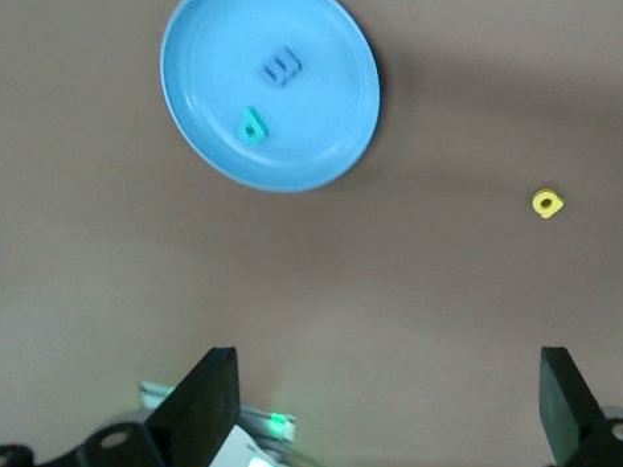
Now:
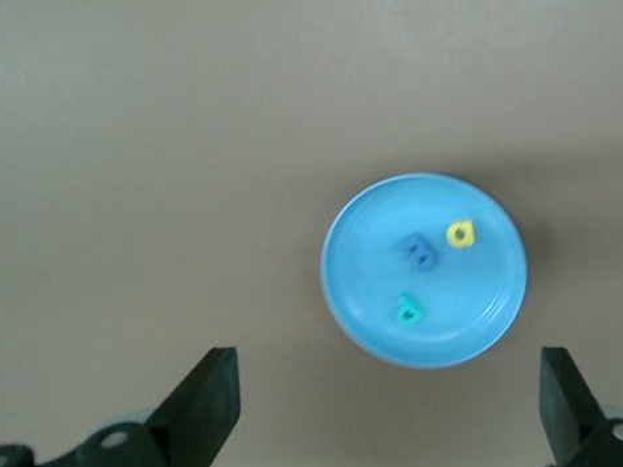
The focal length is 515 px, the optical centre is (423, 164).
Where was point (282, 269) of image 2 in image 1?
[126, 47]
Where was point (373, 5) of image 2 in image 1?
out of view
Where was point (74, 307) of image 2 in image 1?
out of view
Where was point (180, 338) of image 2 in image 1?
[6, 94]
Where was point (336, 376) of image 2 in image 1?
[170, 175]
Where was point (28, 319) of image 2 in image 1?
out of view
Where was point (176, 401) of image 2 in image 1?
on the gripper
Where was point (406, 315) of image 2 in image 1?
[248, 130]
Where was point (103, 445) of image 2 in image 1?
on the gripper
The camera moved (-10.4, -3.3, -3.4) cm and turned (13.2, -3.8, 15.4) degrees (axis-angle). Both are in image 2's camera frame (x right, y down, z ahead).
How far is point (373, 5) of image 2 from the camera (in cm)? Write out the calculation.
In image 1: out of view, so can't triangulate
Estimated depth ~ 48.1 cm
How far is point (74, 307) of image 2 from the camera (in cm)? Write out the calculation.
In image 1: out of view, so can't triangulate
Estimated depth ~ 56.3 cm
